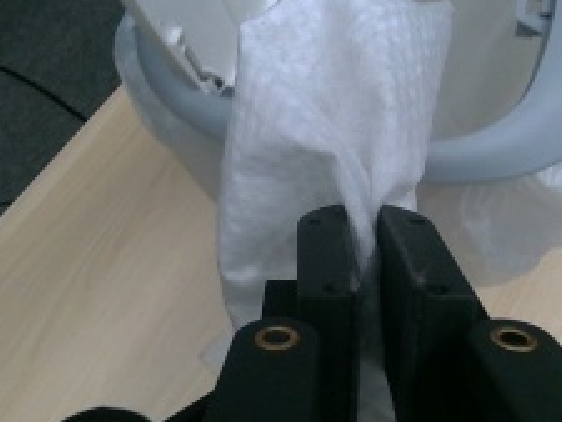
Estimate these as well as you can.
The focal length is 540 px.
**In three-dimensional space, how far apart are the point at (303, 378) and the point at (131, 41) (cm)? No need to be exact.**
22 cm.

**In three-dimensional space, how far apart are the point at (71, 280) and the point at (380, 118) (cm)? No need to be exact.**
41 cm.

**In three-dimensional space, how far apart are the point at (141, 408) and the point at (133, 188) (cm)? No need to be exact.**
19 cm.

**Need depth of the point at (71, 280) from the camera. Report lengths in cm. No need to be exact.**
47 cm.

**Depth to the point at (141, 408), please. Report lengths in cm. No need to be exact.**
41 cm.

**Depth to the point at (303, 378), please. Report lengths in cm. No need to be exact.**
6 cm.

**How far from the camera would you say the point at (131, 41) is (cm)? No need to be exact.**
24 cm.

